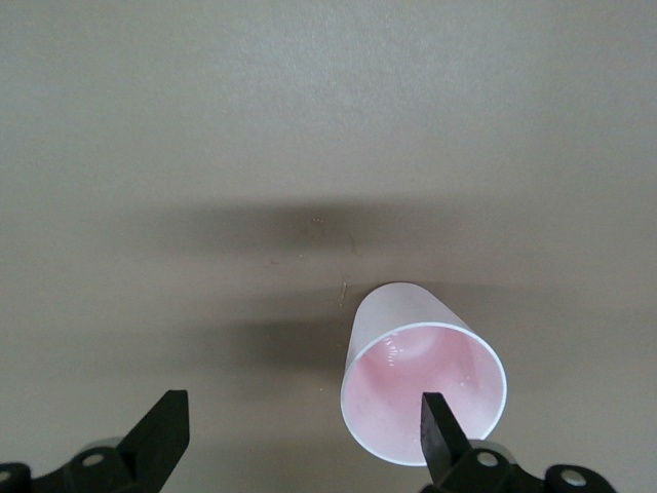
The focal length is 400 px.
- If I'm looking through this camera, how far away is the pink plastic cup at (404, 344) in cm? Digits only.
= 25.8
